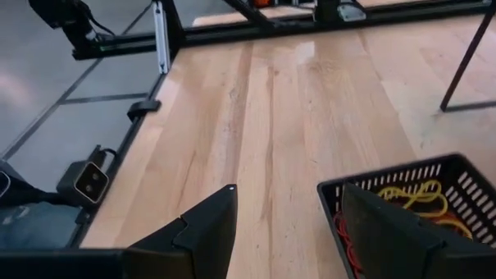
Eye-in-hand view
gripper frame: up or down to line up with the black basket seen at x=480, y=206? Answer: Down
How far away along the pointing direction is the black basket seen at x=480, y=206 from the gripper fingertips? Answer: 0.119 metres
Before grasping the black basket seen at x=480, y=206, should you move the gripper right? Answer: Yes
